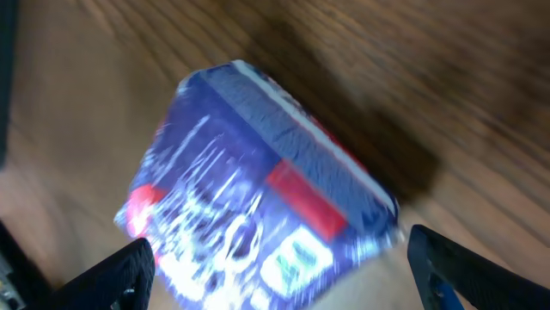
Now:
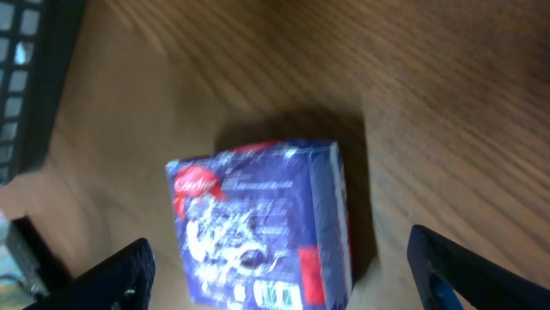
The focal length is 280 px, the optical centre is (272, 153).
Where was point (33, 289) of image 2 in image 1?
[7, 294]
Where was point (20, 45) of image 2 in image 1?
out of view
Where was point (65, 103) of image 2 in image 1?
[18, 95]
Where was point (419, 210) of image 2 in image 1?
[416, 220]
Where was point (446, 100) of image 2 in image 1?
[451, 75]
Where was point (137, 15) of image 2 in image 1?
out of view
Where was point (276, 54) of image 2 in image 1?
[233, 24]
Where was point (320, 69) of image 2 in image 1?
[288, 40]
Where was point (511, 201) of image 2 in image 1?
[541, 211]
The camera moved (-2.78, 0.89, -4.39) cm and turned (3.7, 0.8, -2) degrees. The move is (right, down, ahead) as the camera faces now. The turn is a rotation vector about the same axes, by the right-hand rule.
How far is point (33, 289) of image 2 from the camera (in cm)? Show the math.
Match in image 1: (7, 294)
Lens distortion: small
Without the rotation = (7, 294) rotated by (-3.7, -0.8, 2) degrees = (-15, 310)
Shift in x = -15 − 33 = -48 px
Pixels from centre = -15 − 272 = -287 px
Depth = (focal length × move right − pixels from centre × move ahead) ÷ shift = (280 × (-2.78) − (-287) × (-4.39)) ÷ (-48) = (-778.4 − 1259.93) ÷ (-48) = -2038.33 ÷ (-48) = 42.5 cm
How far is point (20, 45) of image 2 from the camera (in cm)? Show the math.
Match in image 1: out of view, so can't triangulate
Estimated depth ≈ 30.4 cm
